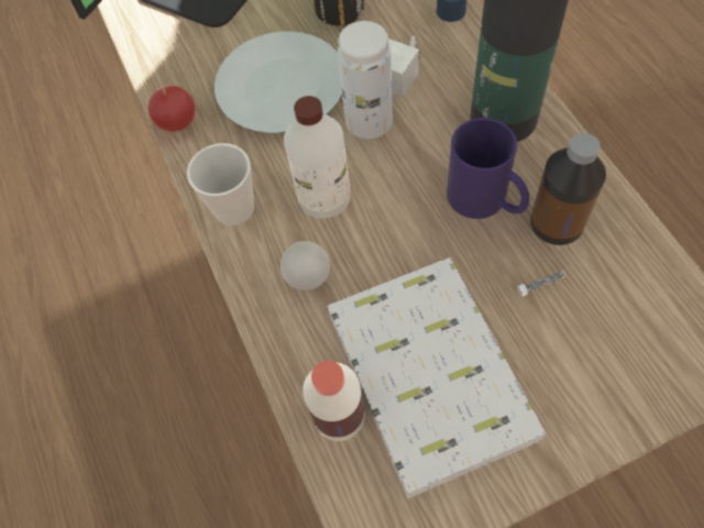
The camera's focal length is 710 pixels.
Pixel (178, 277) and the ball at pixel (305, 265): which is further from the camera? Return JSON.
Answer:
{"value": "pixel (178, 277)"}
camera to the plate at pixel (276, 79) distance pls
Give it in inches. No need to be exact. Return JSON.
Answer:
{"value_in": 39}
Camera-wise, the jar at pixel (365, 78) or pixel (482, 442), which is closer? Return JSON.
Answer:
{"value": "pixel (482, 442)"}
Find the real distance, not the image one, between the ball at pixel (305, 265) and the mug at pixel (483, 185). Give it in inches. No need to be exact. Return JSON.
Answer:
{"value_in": 9}
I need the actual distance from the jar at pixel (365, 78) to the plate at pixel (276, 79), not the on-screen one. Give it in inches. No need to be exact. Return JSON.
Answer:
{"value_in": 8}
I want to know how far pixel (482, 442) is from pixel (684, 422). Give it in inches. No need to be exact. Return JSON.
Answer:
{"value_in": 8}
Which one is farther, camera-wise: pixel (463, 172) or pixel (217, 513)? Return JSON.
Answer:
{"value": "pixel (217, 513)"}
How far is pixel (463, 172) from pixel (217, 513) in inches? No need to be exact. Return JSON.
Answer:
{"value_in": 39}
